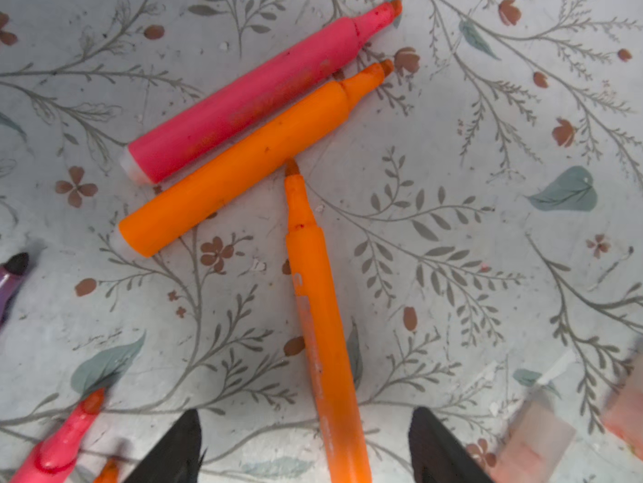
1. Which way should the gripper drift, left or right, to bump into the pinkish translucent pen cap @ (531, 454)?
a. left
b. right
b
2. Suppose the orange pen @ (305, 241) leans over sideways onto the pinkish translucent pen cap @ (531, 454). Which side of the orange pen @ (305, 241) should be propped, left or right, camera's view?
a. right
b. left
a
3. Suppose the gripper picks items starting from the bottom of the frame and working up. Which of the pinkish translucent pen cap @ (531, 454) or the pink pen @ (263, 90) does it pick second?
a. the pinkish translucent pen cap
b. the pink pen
b
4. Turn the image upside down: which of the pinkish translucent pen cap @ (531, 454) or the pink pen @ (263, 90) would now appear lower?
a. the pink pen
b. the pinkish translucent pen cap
a
